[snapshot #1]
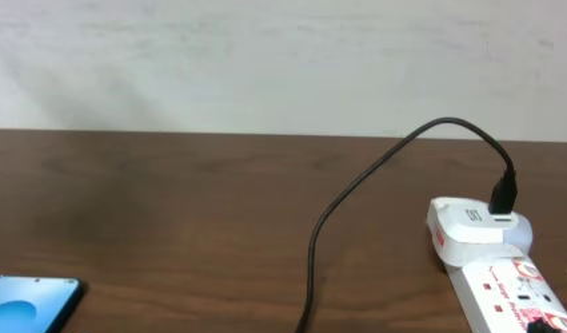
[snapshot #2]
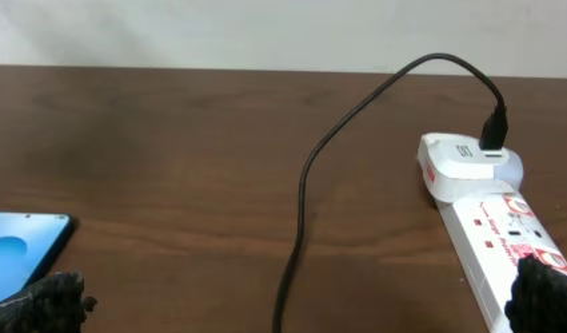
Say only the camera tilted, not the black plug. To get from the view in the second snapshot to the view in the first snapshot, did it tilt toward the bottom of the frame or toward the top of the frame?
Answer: toward the top of the frame
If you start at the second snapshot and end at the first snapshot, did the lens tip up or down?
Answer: up
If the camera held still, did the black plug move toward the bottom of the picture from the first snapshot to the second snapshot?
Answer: no
